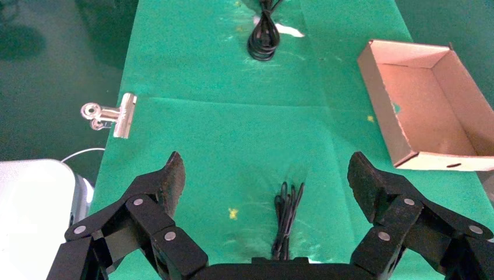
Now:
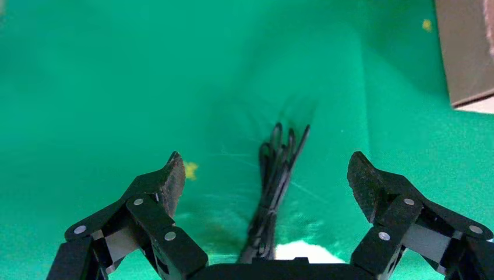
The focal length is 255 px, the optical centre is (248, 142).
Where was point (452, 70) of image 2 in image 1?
[389, 144]
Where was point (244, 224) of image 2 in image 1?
[269, 247]
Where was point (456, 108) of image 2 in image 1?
[396, 167]
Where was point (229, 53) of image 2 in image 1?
[251, 143]
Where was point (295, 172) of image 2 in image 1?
[297, 212]
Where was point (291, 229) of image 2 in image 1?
[299, 250]
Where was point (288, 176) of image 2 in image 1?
[293, 213]
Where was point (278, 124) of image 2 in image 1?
[284, 182]
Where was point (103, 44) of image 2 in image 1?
[180, 142]
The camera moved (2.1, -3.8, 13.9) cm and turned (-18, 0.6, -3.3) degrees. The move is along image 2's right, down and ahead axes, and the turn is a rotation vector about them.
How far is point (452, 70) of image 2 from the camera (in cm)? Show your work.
Match in image 1: (389, 144)
Lens distortion: small
Corrected for the turn = (389, 144) rotated by (18, -0.6, 3.3) degrees = (394, 70)
Parallax in x = 394 - 452 = -58 px
Pixels from centre = 394 - 248 = 146 px
Depth = (focal length * move right - pixels from centre * move ahead) / parallax = (255 * 2.1 - 146 * 13.9) / (-58) = (535.5 - 2029.4) / (-58) = -1493.9 / (-58) = 25.8 cm
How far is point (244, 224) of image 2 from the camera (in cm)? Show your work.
Match in image 1: (269, 247)
Lens distortion: small
Corrected for the turn = (269, 247) rotated by (18, -0.6, 3.3) degrees = (261, 162)
Parallax in y = 162 - 224 = -62 px
Pixels from centre = 162 - 142 = 20 px
Depth = (focal length * move down - pixels from centre * move ahead) / parallax = (255 * (-3.8) - 20 * 13.9) / (-62) = (-969 - 278) / (-62) = -1247 / (-62) = 20.1 cm
